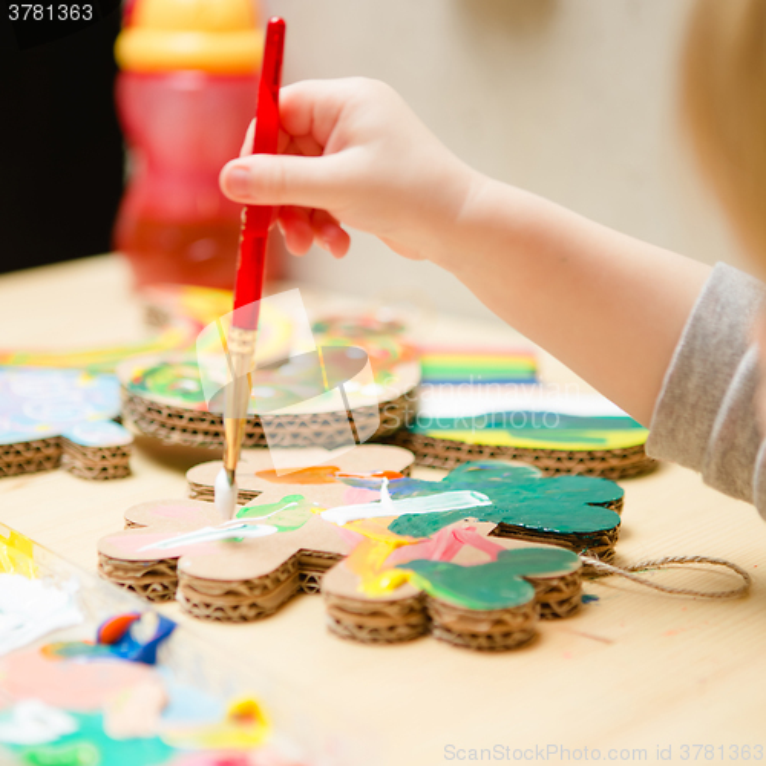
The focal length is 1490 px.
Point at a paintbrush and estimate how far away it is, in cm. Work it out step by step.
Pixel: (247, 279)
Opposite edges: (224, 518), (274, 17)
Apparent size = sqrt((274 - 224)^2 + (518 - 17)^2) = 503 px
True size ≈ 16.4 cm
Depth = focal length * true size / apparent size = 1490 * 16.4 / 503 = 48.6 cm
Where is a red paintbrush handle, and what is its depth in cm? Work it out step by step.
Pixel: (261, 212)
Opposite edges: (245, 328), (276, 19)
Apparent size = sqrt((276 - 245)^2 + (328 - 19)^2) = 311 px
True size ≈ 10.2 cm
Depth = focal length * true size / apparent size = 1490 * 10.2 / 311 = 48.9 cm
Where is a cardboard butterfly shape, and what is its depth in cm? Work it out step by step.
Pixel: (374, 552)
Opposite edges: (103, 552), (618, 524)
Apparent size = sqrt((618 - 103)^2 + (552 - 524)^2) = 516 px
True size ≈ 15.8 cm
Depth = focal length * true size / apparent size = 1490 * 15.8 / 516 = 45.6 cm
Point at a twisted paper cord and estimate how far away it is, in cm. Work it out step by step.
Pixel: (670, 563)
Opposite edges: (581, 559), (751, 584)
Apparent size = sqrt((751 - 581)^2 + (584 - 559)^2) = 172 px
True size ≈ 5.5 cm
Depth = focal length * true size / apparent size = 1490 * 5.5 / 172 = 47.6 cm
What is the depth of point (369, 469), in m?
0.532
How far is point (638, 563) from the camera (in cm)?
49.0
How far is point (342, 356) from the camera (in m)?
0.625
